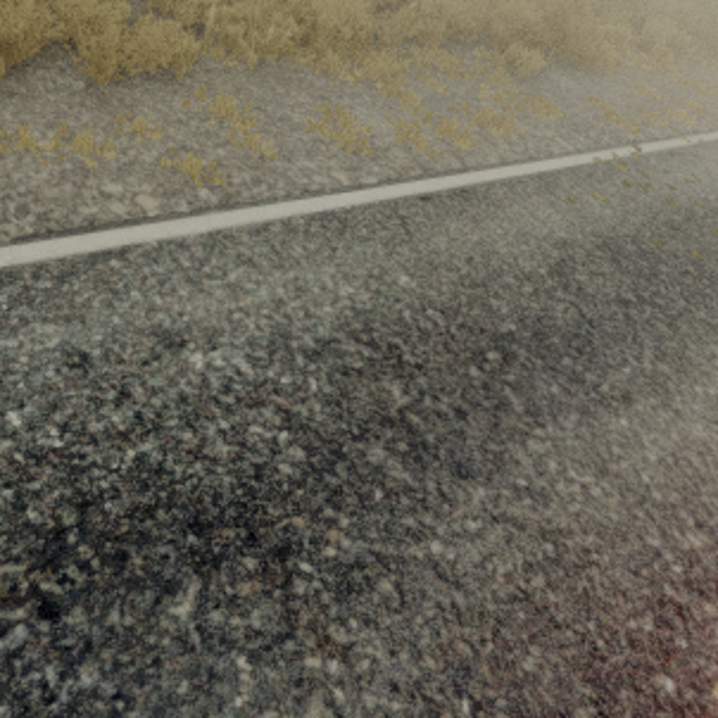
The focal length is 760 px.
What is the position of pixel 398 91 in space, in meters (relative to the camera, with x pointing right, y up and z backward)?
(0.43, 2.98, -8.27)

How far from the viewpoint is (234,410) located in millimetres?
3914

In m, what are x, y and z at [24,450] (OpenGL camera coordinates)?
(-1.45, -0.39, -3.20)

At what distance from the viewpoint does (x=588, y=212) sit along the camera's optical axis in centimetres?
768

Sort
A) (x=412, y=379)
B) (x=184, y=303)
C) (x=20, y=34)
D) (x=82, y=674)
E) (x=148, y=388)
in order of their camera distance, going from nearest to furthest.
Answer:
(x=82, y=674), (x=148, y=388), (x=184, y=303), (x=412, y=379), (x=20, y=34)

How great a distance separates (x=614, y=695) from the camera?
386 centimetres

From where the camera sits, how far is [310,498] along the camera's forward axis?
3764 millimetres

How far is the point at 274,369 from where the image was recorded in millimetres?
4246

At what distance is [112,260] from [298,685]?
95.5 inches

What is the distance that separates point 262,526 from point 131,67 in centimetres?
454

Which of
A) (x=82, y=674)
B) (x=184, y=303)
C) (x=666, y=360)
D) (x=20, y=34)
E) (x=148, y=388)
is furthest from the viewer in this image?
(x=666, y=360)

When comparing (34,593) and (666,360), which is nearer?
(34,593)

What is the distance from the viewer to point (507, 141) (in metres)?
8.65

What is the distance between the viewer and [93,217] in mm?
4649

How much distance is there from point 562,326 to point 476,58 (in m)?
5.99

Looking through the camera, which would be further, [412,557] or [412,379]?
[412,379]

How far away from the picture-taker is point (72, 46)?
603 cm

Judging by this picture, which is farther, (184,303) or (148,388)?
(184,303)

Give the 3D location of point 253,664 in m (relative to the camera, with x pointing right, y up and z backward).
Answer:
(-0.43, -1.13, -3.10)

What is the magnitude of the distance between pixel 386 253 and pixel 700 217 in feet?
15.5

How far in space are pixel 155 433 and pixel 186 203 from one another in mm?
2183

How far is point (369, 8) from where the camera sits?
9.22 metres

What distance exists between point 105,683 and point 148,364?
1.54m
